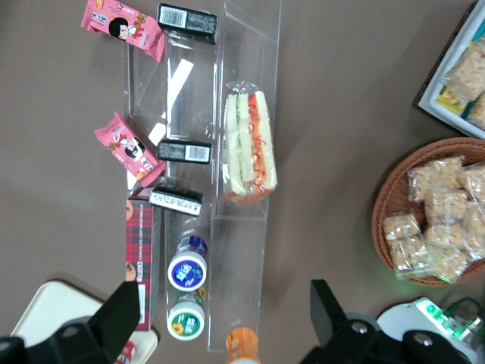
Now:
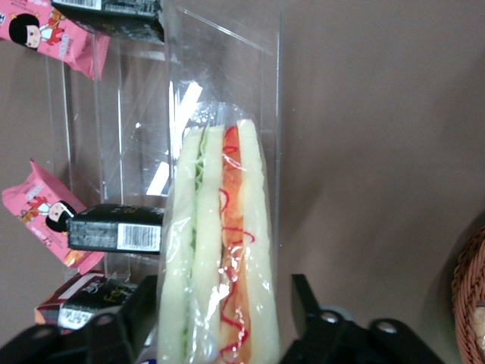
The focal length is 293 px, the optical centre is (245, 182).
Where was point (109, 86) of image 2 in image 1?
[162, 65]
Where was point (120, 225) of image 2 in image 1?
[187, 146]
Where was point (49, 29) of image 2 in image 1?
[134, 28]
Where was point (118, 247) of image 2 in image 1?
[185, 158]
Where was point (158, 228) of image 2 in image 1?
[208, 149]
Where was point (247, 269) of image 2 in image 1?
[263, 153]
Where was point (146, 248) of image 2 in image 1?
[201, 159]
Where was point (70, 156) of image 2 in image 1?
[130, 111]
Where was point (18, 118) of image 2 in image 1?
[95, 83]
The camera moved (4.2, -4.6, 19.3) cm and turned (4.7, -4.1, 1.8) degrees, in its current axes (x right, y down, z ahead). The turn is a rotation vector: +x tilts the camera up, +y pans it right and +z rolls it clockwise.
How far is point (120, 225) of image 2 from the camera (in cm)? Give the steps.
In image 1: (187, 146)
Lens distortion: small
Corrected for the turn = (187, 146) rotated by (-4.7, 4.1, -1.8) degrees = (208, 172)
Shift in x = 208 - 120 = 88 px
Pixels from centre = 208 - 245 = -37 px
Depth = (focal length · move right - pixels from centre · move ahead) / shift = (293 · 4.2 - (-37) · 19.3) / 88 = (1230.6 - (-714.1)) / 88 = 1944.7 / 88 = 22.1 cm
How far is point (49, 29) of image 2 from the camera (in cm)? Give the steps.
In image 1: (134, 28)
Lens distortion: small
Corrected for the turn = (134, 28) rotated by (-4.7, 4.1, -1.8) degrees = (157, 64)
Shift in x = 157 - 49 = 108 px
Pixels from centre = 157 - 245 = -88 px
Depth = (focal length · move right - pixels from centre · move ahead) / shift = (293 · 4.2 - (-88) · 19.3) / 108 = (1230.6 - (-1698.4)) / 108 = 2929 / 108 = 27.1 cm
